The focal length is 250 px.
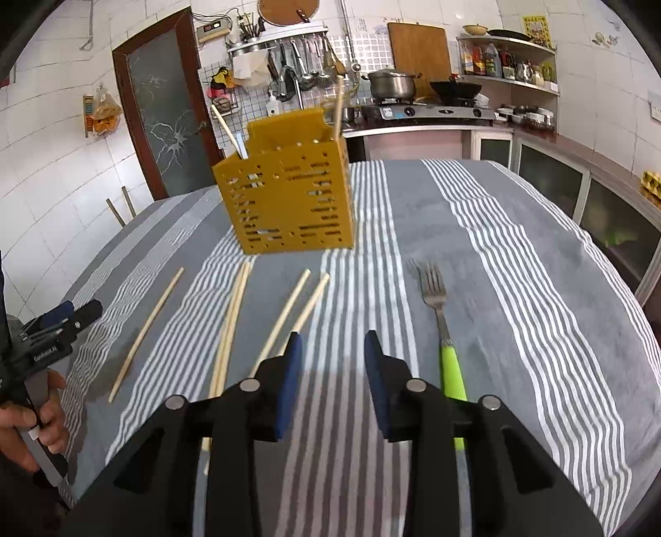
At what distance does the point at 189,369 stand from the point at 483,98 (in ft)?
6.460

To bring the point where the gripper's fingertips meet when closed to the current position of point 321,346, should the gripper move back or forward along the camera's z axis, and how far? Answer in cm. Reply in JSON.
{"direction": "forward", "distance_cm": 7.7}

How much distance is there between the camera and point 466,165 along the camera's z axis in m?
0.480

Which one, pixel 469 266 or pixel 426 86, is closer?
pixel 469 266

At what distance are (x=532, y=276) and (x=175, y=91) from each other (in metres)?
1.930

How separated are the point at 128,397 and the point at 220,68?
1.600 meters

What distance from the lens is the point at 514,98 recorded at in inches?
50.10

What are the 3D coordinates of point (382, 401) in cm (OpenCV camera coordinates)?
(1.7, 4.4, 7.7)

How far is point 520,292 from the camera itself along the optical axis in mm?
202

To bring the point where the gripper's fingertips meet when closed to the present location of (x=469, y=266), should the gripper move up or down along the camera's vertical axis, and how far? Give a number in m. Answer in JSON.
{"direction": "up", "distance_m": 0.042}

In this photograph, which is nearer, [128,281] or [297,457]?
[297,457]

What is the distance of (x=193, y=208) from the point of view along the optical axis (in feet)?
1.713

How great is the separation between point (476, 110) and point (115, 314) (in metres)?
1.624

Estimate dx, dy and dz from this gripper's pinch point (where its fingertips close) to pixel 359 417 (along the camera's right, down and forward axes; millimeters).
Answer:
(18, 63, 25)

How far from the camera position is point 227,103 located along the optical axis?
1.109 metres

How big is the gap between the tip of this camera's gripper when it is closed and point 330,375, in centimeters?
6.9

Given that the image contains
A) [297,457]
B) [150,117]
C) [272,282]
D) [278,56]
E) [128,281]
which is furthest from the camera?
[150,117]

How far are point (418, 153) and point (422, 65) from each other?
0.794 meters

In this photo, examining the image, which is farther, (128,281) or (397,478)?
(128,281)

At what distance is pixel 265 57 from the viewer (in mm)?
1019

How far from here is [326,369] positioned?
7.43 inches

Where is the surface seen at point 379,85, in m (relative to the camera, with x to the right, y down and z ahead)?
(0.248, -0.955, 1.031)

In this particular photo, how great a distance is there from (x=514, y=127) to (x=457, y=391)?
161.1 centimetres

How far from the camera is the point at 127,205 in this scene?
144.3 cm

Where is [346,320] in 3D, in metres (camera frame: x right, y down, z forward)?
(0.014, 0.043, 0.224)

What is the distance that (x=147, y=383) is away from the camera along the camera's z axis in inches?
7.40

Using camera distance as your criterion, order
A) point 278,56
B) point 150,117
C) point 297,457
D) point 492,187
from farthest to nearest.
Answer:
point 150,117
point 278,56
point 492,187
point 297,457
